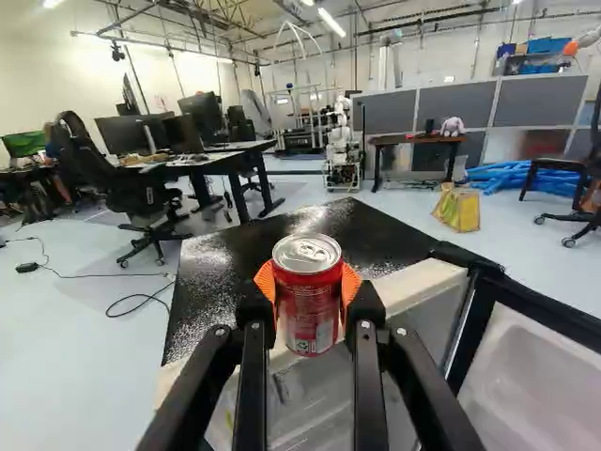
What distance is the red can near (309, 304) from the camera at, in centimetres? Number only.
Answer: 16.7
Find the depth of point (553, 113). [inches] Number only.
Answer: 97.9
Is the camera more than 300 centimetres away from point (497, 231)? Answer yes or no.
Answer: No.
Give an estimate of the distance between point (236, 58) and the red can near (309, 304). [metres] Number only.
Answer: 8.528
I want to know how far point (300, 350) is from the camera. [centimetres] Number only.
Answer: 19.7
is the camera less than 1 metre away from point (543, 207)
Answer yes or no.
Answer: No.
